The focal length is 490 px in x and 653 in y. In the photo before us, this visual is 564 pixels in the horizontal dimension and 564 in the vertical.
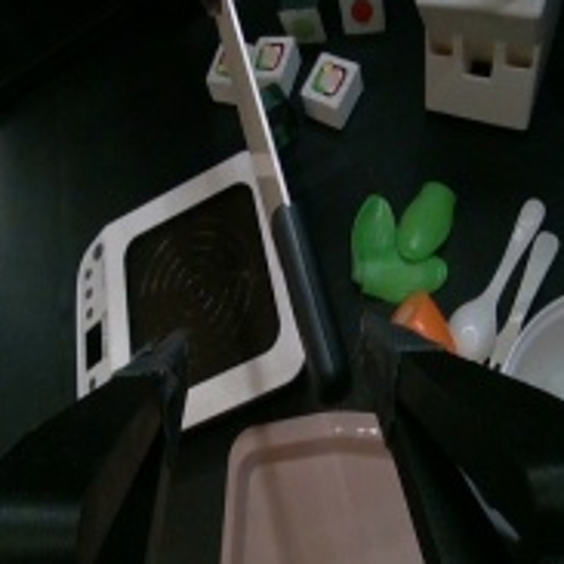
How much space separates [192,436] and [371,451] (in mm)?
123

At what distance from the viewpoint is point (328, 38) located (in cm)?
44.7

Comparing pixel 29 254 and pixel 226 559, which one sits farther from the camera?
pixel 29 254

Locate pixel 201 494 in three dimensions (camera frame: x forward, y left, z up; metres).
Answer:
(0.321, 0.054, -0.107)

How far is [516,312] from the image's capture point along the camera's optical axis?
30.7cm

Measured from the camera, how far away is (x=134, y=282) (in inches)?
14.65

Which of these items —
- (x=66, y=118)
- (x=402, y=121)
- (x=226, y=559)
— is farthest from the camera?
(x=66, y=118)

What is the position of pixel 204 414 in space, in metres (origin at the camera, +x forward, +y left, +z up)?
(0.317, 0.051, -0.066)

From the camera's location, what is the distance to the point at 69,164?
0.489m

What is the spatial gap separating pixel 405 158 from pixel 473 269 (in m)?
0.087

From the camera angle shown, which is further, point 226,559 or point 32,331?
point 32,331

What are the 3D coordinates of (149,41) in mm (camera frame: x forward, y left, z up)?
(530, 148, 200)

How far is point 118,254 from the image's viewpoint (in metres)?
0.384

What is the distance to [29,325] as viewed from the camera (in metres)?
0.420

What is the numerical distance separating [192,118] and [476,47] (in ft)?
0.834

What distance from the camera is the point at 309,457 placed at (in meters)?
0.311

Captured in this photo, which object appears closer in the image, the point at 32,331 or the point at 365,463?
the point at 365,463

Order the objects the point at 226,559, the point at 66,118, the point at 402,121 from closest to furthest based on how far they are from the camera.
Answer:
the point at 226,559 < the point at 402,121 < the point at 66,118

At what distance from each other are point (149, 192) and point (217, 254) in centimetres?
11.8

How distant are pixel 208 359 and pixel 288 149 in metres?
0.160

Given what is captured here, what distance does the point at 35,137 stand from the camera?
52.4 cm

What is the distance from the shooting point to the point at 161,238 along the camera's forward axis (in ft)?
1.248

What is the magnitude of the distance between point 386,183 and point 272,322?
0.408 feet
